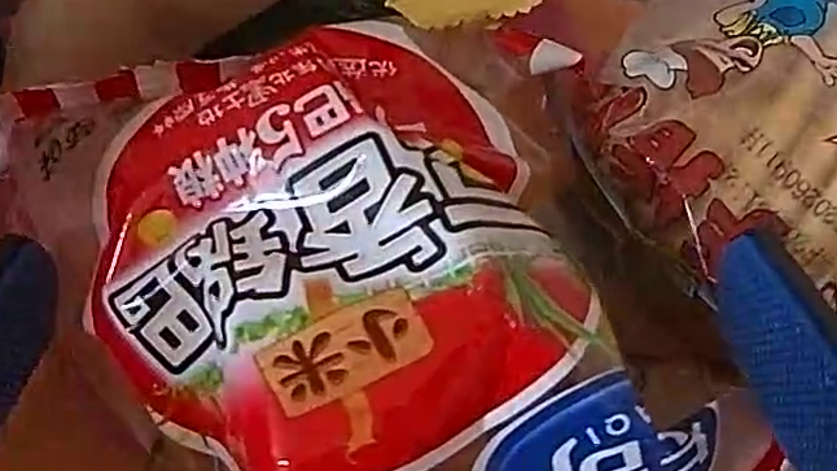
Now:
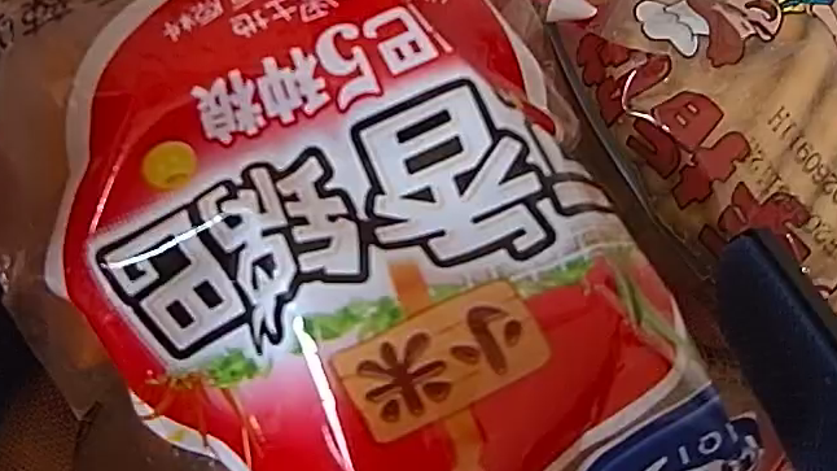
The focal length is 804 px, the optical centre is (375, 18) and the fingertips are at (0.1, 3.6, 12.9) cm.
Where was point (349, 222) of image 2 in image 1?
[280, 254]
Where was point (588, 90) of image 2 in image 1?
[579, 128]
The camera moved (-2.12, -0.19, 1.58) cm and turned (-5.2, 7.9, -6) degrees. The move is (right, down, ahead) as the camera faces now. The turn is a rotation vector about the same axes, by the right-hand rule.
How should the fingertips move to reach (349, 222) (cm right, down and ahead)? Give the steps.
Same point in image 1: (280, 254)
Lens distortion: small
Corrected for the turn = (280, 254) rotated by (5.2, -7.9, 6) degrees = (148, 165)
Parallax in x = 148 - 349 = -201 px
Pixels from centre = 148 - 375 = -227 px
Depth = (focal length × move right - pixels from centre × move ahead) / parallax = (804 × (-2.12) - (-227) × 1.58) / (-201) = (-1704.48 - (-358.66)) / (-201) = -1345.82 / (-201) = 6.7 cm
Right of the camera = (x - centre x) × depth / focal length = (349 - 375) × 6.7 / 804 = -0.2 cm
Down from the camera = (y - centre y) × depth / focal length = (222 - 18) × 6.7 / 804 = 1.7 cm
From the fingertips = (right, down, depth) - fingertips = (-0.2, 1.7, 6.7) - (0.1, 3.6, 12.9) = (-0.3, -1.9, -6.2) cm
Would the fingertips close on that exact spot? no
